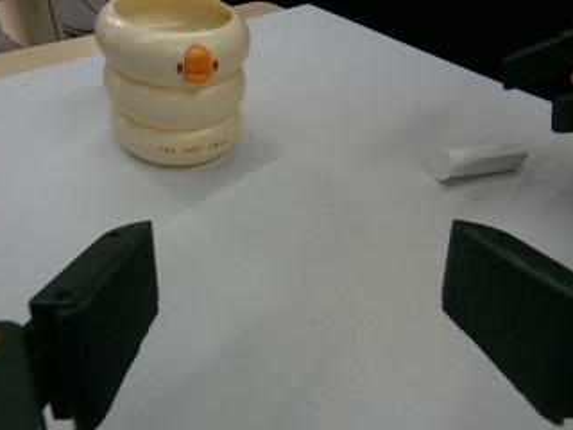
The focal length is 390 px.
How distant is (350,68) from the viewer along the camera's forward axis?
0.479m

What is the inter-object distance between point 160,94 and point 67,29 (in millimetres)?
1789

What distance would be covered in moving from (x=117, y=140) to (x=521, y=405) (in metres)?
0.323

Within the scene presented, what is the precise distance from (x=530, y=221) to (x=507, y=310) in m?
0.281

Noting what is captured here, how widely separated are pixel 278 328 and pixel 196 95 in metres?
0.158

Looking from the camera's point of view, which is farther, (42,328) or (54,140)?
(54,140)

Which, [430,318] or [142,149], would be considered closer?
[430,318]

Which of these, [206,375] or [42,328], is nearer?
[42,328]

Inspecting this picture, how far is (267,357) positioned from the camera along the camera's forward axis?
0.202m

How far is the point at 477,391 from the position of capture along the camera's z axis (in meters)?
0.207

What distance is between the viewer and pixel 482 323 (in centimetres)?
8.8

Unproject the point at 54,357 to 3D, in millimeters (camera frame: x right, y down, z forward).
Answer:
(-40, 24, 64)

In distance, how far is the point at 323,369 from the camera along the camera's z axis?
20.2 centimetres

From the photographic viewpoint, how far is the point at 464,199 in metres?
0.326

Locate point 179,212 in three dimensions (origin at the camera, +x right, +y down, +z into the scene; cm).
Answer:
(-7.4, -0.2, 26.5)

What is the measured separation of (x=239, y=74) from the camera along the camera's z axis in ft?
0.913

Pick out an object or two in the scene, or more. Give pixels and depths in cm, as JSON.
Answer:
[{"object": "tube", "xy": [478, 162], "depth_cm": 32.8}, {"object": "small orange beak-like knob", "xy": [196, 63], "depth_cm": 23.5}]

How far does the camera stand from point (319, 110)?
1.298 feet
